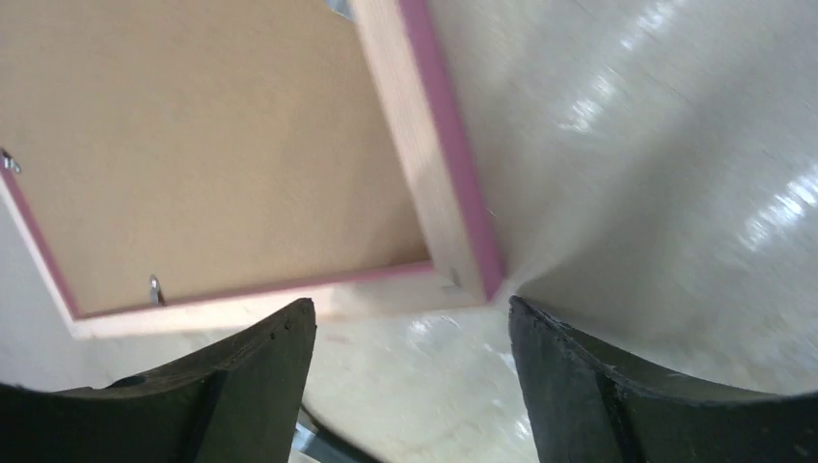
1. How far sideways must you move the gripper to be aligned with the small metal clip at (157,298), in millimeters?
Left 168 mm.
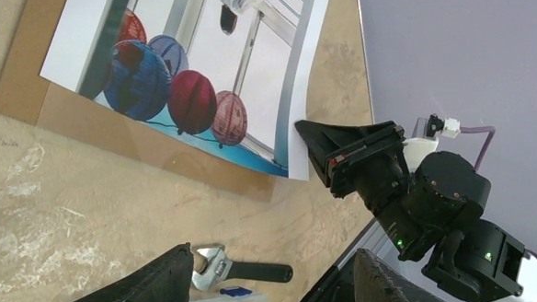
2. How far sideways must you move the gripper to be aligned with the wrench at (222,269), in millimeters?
Left 72 mm.
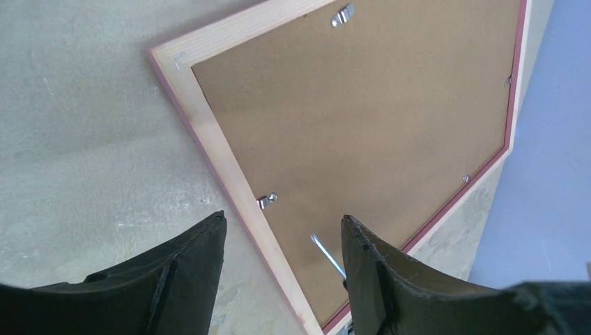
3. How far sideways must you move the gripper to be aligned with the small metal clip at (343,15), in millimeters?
Right 43 mm.
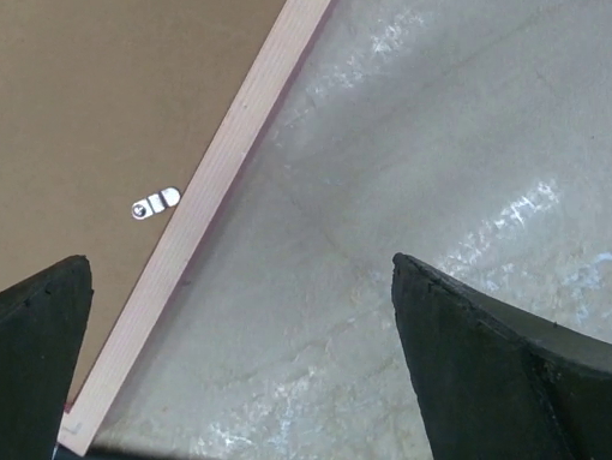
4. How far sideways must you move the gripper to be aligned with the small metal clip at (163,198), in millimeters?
Left 34 mm.
